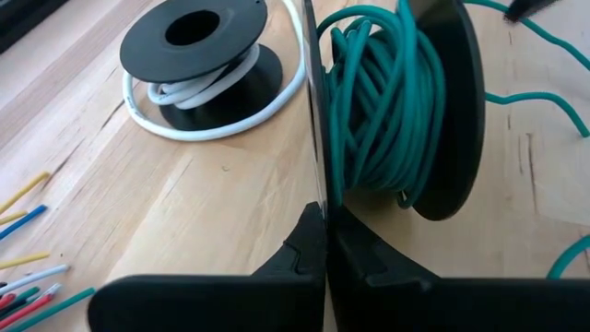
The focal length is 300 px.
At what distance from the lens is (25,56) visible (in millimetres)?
203

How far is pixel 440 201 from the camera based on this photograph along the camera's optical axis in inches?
3.23

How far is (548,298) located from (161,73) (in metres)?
0.130

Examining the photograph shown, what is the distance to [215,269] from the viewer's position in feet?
0.354

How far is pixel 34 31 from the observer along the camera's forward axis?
220mm

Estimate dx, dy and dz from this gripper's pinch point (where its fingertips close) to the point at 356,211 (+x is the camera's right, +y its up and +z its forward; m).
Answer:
(0.012, 0.003, 0.004)

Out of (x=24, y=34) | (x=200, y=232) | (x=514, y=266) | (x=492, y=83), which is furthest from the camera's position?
(x=24, y=34)

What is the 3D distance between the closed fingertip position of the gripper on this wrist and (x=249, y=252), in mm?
30

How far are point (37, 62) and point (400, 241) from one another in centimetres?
24.9

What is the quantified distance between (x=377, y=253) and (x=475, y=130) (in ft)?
0.119

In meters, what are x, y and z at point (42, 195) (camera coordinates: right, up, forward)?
(-0.118, -0.012, 0.137)

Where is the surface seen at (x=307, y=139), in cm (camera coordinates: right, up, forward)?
(0.4, 1.3, 13.4)

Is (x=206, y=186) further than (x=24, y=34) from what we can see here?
No

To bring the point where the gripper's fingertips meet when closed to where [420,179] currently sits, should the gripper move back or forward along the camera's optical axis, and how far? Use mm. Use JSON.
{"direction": "back", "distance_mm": 26}

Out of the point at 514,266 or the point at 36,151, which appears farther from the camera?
the point at 36,151

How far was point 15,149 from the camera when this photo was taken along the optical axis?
0.155 metres

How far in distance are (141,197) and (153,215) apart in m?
0.012

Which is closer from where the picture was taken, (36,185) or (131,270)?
(131,270)

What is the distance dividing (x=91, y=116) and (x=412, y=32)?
6.53 inches

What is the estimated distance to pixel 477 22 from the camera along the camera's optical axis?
0.528 ft

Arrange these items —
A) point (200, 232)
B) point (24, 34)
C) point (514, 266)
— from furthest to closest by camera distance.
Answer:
1. point (24, 34)
2. point (200, 232)
3. point (514, 266)

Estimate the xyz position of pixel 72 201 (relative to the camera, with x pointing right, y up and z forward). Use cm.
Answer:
(-10.1, -1.5, 13.2)

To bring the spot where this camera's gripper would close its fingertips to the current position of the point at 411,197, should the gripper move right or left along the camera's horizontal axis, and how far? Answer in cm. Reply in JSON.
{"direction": "right", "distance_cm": 2.4}

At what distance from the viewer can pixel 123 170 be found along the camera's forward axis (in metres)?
0.138

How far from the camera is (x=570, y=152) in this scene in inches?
4.50

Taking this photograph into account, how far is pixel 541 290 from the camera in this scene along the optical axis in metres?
0.034

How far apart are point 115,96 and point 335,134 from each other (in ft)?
0.478
